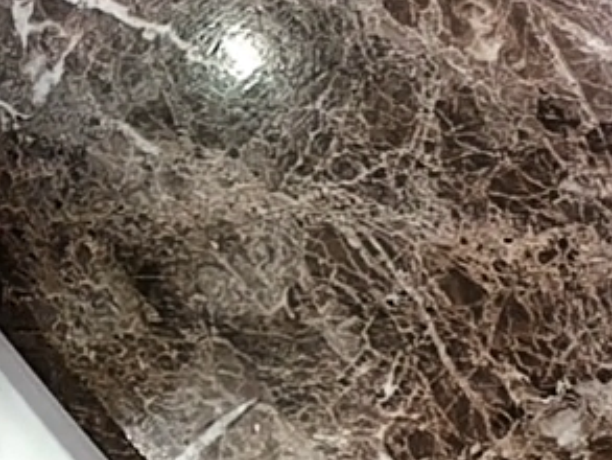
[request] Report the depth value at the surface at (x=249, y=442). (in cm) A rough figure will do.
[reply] 20 centimetres
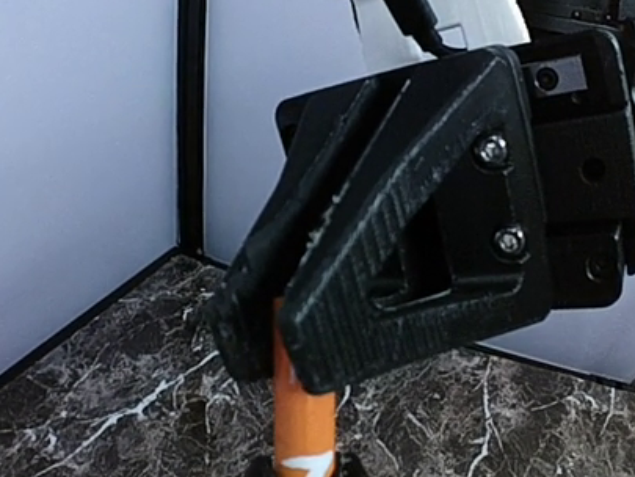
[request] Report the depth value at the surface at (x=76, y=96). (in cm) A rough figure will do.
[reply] 56 centimetres
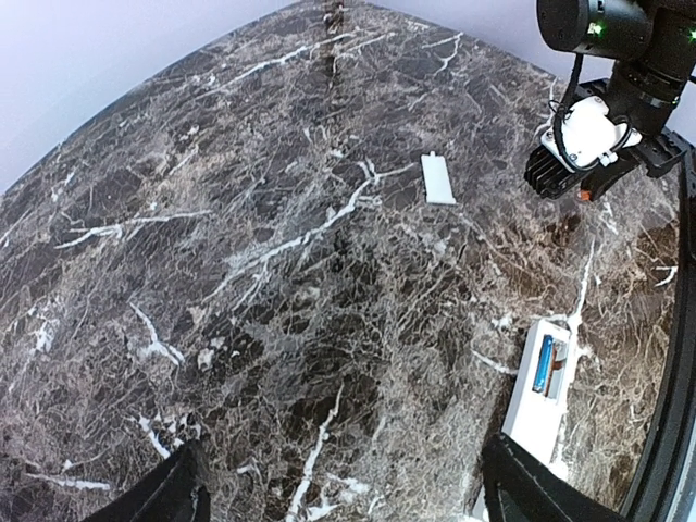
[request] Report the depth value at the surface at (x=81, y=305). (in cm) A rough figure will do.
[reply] 27 centimetres
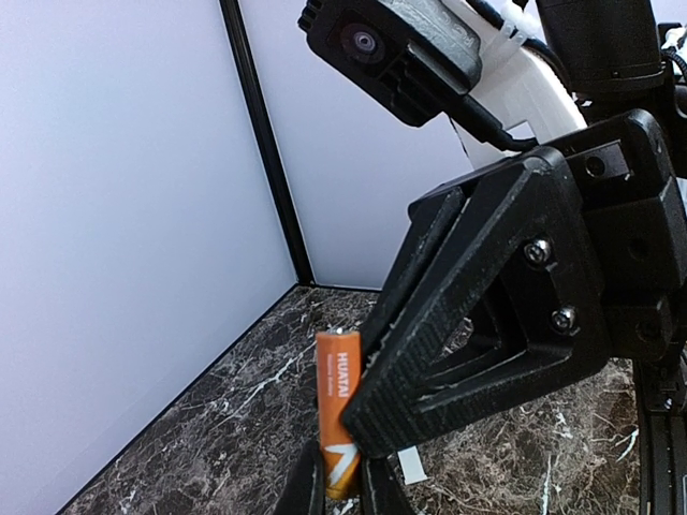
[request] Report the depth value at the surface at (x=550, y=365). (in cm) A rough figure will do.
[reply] 8 centimetres
